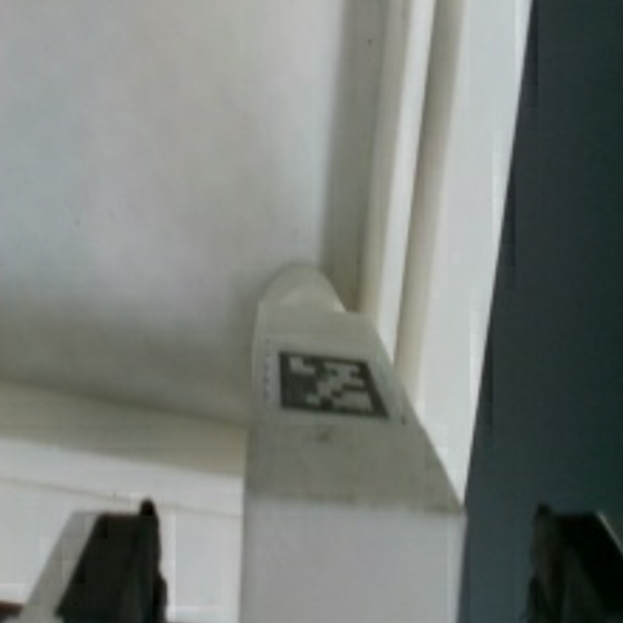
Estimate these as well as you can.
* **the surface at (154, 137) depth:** 14 centimetres
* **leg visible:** 1
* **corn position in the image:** no corn in this image
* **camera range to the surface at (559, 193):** 17 centimetres
